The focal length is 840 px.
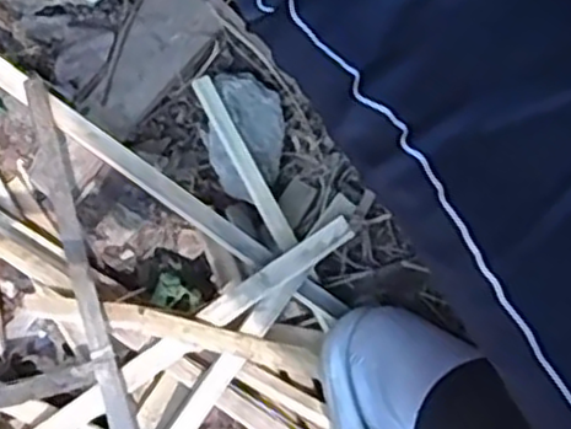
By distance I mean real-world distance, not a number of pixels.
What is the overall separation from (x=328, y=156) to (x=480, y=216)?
1.536 feet

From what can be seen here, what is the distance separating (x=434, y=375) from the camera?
0.543 m

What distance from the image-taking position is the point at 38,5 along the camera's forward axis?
0.737 meters

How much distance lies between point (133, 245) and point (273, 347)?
157 millimetres

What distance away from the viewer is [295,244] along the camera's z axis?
2.416 ft

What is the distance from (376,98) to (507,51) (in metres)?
0.060

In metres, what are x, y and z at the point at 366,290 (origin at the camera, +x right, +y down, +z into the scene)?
(0.066, 0.066, 0.756)

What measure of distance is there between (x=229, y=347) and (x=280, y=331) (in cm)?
5.5

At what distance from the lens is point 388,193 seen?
376 millimetres

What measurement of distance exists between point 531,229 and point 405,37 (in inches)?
3.74

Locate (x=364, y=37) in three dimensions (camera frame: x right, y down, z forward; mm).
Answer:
(31, -75, 362)

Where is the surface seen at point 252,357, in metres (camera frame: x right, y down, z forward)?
(-0.030, 0.115, 0.689)

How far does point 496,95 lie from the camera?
325 mm

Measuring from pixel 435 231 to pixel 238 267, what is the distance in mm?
406

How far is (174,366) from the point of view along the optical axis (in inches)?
27.54

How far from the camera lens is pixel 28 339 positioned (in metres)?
0.725

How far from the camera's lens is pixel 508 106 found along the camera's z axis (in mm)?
321

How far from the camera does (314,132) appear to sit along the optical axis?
787mm

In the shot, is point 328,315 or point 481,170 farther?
point 328,315
